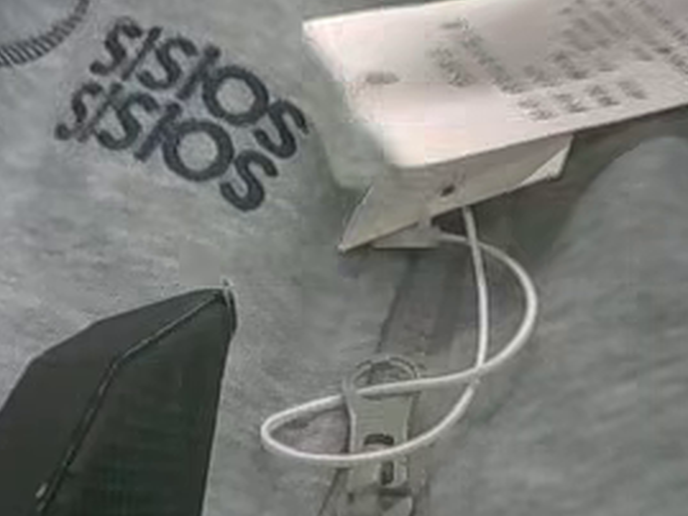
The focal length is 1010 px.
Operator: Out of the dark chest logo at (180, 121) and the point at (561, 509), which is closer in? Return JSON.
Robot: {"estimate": "point at (561, 509)"}
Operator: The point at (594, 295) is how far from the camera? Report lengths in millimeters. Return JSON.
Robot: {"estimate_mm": 131}
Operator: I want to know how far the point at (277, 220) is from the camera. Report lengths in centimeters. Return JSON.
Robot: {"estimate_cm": 15.1}
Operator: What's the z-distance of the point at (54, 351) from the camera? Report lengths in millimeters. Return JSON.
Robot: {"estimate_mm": 85}
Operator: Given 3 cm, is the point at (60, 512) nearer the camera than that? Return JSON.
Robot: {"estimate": false}
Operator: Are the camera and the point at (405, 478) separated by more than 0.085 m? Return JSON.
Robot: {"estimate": true}
